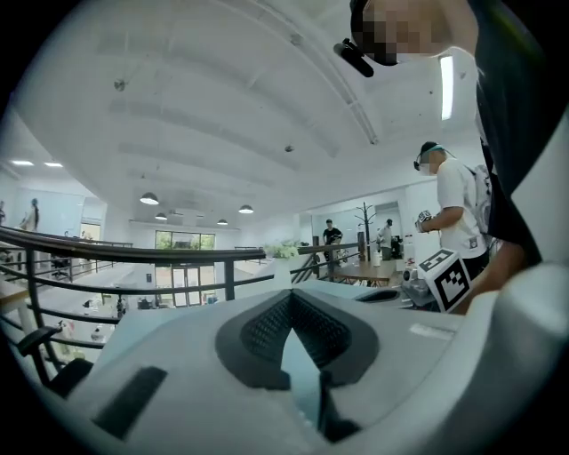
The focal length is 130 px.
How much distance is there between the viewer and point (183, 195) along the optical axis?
4765 mm

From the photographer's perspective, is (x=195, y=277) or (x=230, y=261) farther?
(x=195, y=277)

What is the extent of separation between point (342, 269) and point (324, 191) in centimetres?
266.6

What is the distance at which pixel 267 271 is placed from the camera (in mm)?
2993

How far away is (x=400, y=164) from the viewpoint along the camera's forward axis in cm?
233.4

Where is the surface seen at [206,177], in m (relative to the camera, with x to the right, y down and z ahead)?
(-2.866, -1.726, 4.144)

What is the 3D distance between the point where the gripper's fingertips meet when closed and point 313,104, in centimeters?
312.0

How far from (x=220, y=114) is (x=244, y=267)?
236.85 inches

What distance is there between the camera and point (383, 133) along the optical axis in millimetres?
2422

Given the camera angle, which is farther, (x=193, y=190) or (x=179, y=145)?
(x=193, y=190)

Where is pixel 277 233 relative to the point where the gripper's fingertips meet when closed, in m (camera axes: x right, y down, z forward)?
(-0.424, 0.199, 4.959)

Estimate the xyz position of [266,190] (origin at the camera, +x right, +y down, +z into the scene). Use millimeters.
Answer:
(-959, -1532, 5582)

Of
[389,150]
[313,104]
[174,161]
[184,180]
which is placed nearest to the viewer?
[313,104]

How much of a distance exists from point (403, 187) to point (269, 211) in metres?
4.436

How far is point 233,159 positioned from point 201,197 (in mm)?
2698

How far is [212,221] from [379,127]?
21.987 ft

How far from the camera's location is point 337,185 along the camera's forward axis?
3.439 meters

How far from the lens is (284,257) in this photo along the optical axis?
622mm

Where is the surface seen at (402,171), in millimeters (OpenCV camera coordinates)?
(2469, -1195, 2318)

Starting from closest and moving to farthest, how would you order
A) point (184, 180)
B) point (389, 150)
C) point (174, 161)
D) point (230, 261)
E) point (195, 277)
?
point (230, 261)
point (389, 150)
point (174, 161)
point (184, 180)
point (195, 277)

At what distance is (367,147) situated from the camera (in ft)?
9.376

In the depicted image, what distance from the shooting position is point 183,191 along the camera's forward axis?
14.652 ft

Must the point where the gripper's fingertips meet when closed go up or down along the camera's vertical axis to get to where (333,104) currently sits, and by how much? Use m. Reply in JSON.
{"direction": "up", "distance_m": 2.398}

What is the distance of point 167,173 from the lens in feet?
11.298

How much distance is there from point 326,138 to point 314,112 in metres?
0.844

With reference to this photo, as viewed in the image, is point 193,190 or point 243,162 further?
point 193,190

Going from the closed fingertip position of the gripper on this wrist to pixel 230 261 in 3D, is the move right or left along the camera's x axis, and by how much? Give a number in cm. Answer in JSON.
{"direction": "left", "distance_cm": 40.9}
